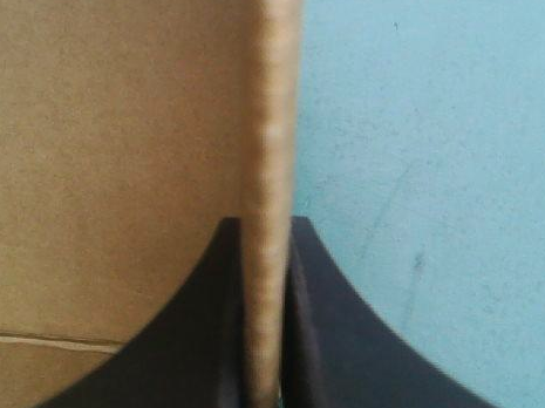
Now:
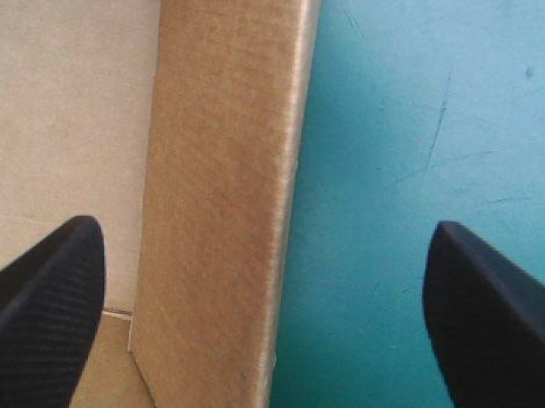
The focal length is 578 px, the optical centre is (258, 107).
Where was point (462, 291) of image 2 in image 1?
on the gripper
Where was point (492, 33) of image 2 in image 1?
[350, 271]
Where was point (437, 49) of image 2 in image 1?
hidden
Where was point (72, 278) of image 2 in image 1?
on the gripper
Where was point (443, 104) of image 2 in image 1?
hidden
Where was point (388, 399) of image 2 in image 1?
out of view
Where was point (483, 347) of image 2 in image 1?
on the gripper
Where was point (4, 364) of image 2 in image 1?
on the gripper
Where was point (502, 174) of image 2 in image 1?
hidden
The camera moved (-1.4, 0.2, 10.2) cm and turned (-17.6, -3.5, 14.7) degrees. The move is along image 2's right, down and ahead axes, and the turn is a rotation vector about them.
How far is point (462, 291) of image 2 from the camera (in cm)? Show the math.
Same point in image 1: it moves with the camera, so can't triangulate
Depth by eye: about 10.2 cm
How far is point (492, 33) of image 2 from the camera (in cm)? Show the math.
Same point in image 1: (350, 271)
Lens distortion: small
With the camera's turn undone = (350, 271) rotated by (17.6, 3.5, -14.7) degrees = (399, 60)
Shift in x = 399 - 492 = -93 px
Pixels from centre = 399 - 258 = 141 px
Depth = (focal length * move right - pixels from centre * move ahead) / shift = (578 * (-1.4) - 141 * 10.2) / (-93) = (-809.2 - 1438.2) / (-93) = -2247.4 / (-93) = 24.2 cm
